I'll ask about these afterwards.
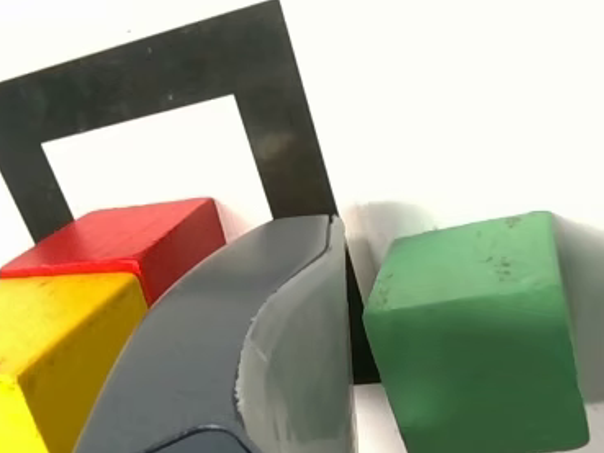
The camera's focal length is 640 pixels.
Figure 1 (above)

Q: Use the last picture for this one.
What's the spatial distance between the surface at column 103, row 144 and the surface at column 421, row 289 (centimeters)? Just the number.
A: 9.8
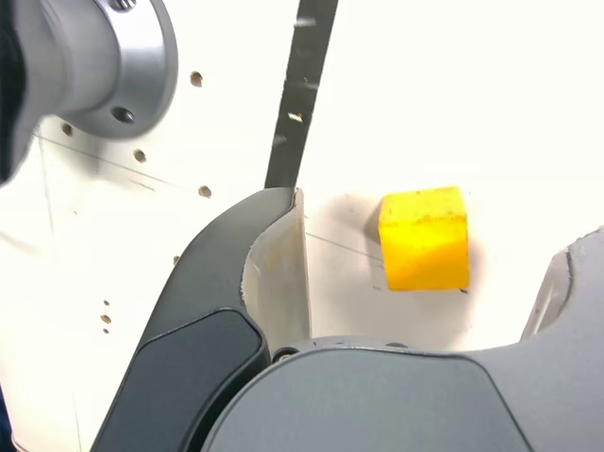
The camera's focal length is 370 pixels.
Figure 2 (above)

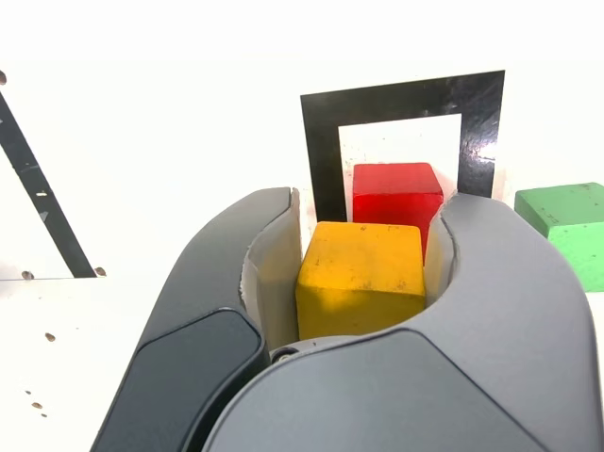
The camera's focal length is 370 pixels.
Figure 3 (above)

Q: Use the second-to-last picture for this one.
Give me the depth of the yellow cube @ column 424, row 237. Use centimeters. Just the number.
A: 17.4
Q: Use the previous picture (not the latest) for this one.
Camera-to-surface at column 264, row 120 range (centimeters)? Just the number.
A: 21.3
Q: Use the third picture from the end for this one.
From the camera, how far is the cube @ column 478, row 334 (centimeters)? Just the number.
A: 12.3
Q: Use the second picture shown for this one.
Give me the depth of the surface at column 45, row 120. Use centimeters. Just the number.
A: 25.7
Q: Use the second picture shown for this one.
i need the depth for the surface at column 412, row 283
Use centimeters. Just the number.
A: 18.6
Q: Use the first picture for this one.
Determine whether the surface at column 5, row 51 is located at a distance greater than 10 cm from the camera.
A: Yes
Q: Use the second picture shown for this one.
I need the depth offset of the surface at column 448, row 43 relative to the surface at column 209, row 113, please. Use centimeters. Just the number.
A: -4.8
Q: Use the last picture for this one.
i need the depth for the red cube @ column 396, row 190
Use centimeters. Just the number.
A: 16.7
